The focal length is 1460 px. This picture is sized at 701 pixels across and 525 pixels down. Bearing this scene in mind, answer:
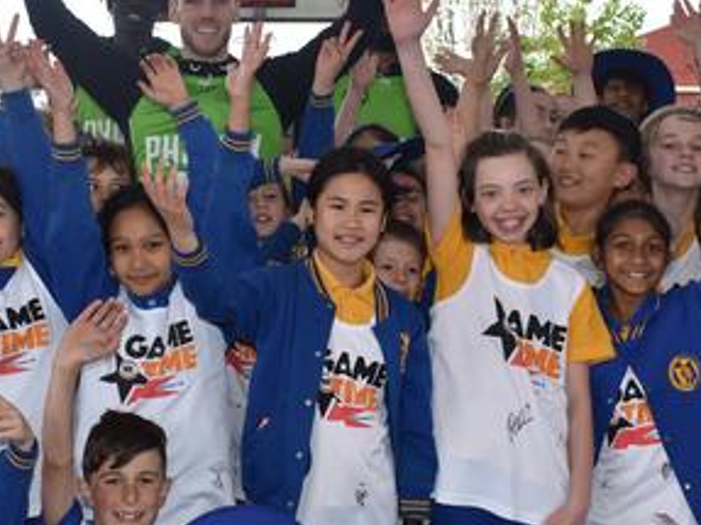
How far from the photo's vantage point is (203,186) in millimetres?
4123

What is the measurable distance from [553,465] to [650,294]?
0.64 meters

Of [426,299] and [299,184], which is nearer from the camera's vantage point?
[426,299]

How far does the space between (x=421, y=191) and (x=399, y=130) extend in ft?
4.80

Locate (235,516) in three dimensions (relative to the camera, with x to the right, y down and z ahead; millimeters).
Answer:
(-283, 627, 3608)

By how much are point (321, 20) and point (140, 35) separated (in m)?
7.02

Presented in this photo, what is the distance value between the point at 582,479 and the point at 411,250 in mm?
849

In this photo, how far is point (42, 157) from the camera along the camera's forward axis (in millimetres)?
4250

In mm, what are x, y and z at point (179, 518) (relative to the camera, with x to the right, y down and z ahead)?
(-474, 711, 4040)

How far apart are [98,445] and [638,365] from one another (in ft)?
5.24

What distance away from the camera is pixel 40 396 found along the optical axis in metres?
4.17

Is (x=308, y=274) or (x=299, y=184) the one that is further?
(x=299, y=184)

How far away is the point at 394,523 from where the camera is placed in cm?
410

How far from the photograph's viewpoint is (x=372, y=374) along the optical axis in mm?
4065

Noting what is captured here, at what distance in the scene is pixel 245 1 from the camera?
40.8ft

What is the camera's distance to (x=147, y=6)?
5.81 m

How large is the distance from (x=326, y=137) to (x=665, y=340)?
1633 mm

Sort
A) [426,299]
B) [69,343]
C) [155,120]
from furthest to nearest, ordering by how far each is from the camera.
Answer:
[155,120], [426,299], [69,343]

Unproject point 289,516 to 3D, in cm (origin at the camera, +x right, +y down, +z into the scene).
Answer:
(-16, 66, 382)

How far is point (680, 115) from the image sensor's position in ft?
16.1

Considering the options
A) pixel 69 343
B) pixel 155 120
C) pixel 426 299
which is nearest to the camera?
pixel 69 343

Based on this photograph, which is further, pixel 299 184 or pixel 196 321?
pixel 299 184

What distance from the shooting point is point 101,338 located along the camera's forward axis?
12.2ft
